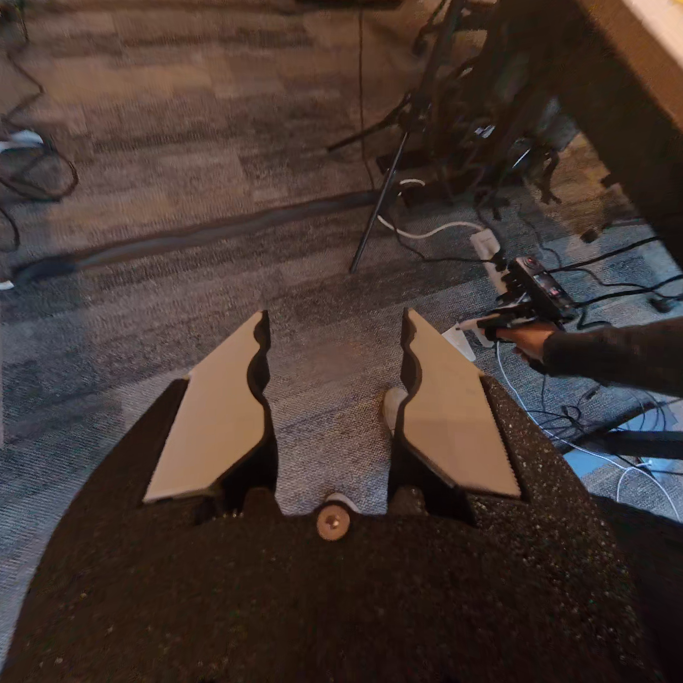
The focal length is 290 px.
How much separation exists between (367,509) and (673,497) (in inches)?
39.99

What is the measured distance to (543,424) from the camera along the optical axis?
926 millimetres

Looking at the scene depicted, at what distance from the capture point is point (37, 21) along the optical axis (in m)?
1.076

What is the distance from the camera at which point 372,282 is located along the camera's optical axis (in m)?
0.984

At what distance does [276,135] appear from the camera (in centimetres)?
111.1

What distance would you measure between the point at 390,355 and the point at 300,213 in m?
0.596

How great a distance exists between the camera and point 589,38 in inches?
16.71

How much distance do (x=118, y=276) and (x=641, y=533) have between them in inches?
45.44

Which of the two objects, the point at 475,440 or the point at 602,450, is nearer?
the point at 475,440

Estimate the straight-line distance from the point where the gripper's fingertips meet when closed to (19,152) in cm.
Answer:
139.8

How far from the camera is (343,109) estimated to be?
1.213 meters

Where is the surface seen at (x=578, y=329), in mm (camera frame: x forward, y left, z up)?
(1061, -876, 43)

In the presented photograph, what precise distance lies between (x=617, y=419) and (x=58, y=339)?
68.24 inches

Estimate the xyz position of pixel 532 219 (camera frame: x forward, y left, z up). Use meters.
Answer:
(1.205, -0.802, 0.514)

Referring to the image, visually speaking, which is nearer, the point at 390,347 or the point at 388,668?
the point at 388,668

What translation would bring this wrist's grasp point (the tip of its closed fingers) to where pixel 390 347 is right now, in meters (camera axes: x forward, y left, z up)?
(0.770, -0.159, -0.034)

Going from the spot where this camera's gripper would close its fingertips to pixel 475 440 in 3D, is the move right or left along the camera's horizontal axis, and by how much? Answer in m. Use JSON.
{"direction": "right", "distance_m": 0.034}

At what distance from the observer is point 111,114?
100.9 centimetres

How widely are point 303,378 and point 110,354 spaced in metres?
0.524

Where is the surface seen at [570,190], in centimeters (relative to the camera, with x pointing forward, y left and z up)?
(129.6, -103.5, 68.1)

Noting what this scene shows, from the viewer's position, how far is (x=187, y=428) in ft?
0.244

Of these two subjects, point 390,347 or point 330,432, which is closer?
point 330,432

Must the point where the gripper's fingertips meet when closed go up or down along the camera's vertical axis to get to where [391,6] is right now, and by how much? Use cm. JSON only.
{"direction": "up", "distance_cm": 173.1}

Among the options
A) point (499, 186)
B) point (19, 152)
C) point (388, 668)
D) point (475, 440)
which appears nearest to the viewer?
point (388, 668)

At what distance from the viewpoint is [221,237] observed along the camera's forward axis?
939 mm

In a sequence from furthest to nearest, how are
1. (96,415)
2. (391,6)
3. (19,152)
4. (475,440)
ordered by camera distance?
(391,6), (19,152), (96,415), (475,440)

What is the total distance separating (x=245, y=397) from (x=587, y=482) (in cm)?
120.9
